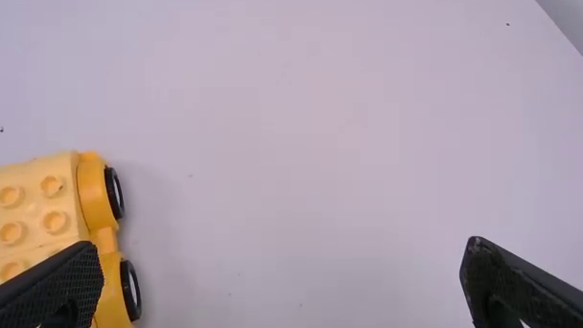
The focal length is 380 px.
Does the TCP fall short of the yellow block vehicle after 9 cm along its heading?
No.
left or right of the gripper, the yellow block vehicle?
Relative to the end effector, the yellow block vehicle falls on the left.
